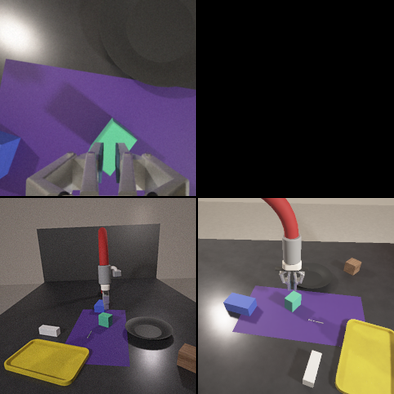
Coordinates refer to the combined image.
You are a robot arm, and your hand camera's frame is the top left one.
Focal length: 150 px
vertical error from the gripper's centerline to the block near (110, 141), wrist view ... 0.4 centimetres up
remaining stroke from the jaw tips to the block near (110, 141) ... 3.1 centimetres
